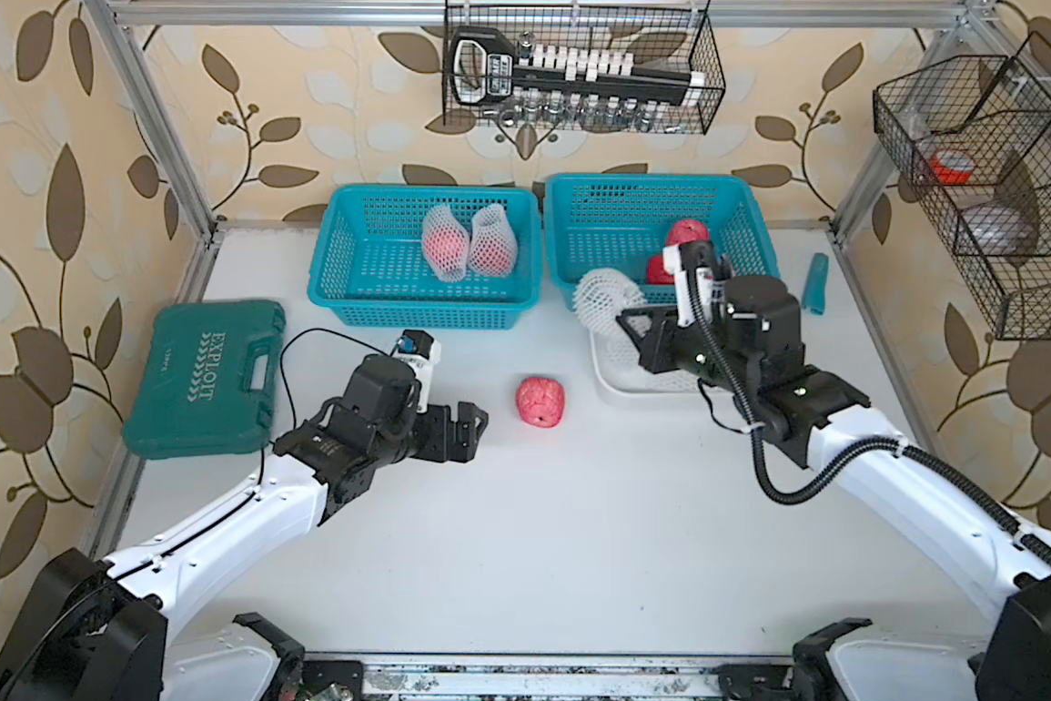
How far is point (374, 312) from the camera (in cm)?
102.7
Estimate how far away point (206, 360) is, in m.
0.99
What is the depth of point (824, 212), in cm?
125.7
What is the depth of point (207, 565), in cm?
47.3
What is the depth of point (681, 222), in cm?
113.4
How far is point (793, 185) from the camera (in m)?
1.20
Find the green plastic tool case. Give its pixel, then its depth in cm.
(208, 382), 96.5 cm
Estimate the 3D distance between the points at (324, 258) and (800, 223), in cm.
87.3
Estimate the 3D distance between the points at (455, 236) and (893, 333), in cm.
76.0
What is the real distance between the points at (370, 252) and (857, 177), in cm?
86.9
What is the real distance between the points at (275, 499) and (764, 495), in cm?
41.2
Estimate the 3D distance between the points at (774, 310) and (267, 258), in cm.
89.3
